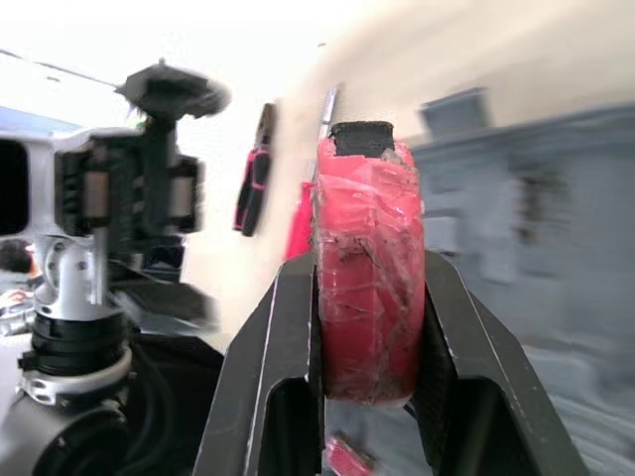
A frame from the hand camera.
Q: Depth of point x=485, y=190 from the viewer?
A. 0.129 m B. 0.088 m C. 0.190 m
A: C.
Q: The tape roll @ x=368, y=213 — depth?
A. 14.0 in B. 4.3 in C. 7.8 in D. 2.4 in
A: D.
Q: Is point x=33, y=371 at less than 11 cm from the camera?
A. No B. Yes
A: A.
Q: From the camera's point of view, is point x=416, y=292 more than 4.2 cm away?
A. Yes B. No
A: A.
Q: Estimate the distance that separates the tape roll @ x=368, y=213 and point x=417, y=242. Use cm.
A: 0.9 cm.
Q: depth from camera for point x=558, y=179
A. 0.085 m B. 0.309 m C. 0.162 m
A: C.
